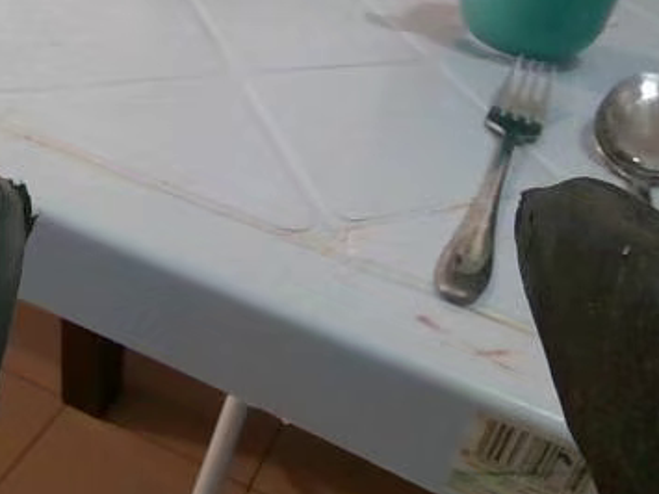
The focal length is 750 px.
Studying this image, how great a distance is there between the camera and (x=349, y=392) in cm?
20.2

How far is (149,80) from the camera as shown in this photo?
292 mm

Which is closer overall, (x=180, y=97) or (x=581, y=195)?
(x=581, y=195)

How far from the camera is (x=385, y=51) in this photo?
1.214 ft

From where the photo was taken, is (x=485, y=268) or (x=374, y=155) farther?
(x=374, y=155)

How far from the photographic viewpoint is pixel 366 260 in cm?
22.6

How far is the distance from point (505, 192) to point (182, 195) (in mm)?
119

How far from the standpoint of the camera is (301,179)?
0.256 metres

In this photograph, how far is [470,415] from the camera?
19.5 cm

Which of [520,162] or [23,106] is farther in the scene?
[520,162]

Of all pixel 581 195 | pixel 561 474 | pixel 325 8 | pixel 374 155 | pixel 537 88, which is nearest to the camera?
pixel 581 195

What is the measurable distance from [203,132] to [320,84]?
0.075m

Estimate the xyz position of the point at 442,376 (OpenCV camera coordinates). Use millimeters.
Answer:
(27, 32, 196)

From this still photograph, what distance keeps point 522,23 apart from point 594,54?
0.072 meters

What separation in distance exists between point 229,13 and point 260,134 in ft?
0.411

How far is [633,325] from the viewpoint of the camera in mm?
79

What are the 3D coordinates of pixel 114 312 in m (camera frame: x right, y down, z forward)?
(-0.063, 0.019, 0.216)

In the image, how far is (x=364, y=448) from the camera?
0.209 metres

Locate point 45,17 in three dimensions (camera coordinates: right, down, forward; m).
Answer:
(-0.130, -0.105, 0.321)

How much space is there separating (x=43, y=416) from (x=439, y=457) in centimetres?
89.1

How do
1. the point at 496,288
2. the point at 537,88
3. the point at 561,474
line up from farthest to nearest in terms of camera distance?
the point at 537,88 > the point at 496,288 > the point at 561,474

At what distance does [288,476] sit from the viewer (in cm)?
100.1

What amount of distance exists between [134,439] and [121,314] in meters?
0.829
